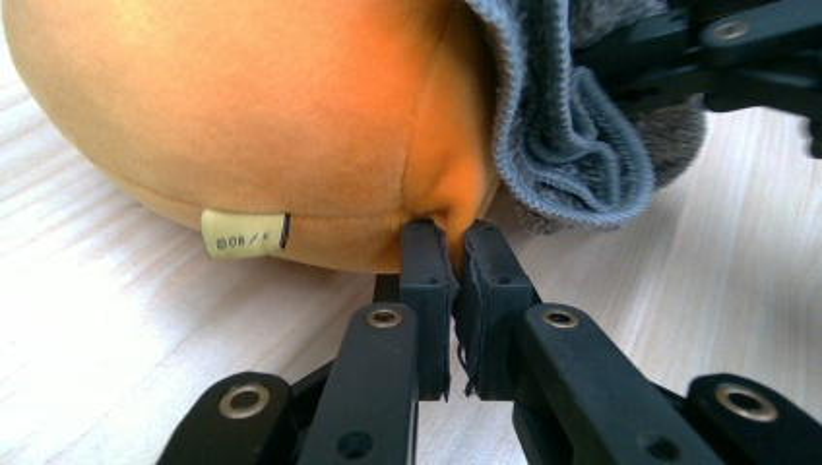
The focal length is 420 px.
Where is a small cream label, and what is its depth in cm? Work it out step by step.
Pixel: (243, 233)
Opposite edges: (202, 234), (287, 234)
Size in the image = 287 - 202 = 85 px
Physical size ≈ 1.9 cm
Depth = focal length · physical size / size in the image = 420 · 1.9 / 85 = 9.4 cm
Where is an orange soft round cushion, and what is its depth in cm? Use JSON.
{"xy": [241, 107], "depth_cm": 8.7}
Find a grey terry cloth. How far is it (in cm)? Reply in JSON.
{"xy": [570, 124], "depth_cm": 11.0}
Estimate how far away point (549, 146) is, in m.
0.116
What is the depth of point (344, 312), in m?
0.134
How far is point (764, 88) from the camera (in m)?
0.086
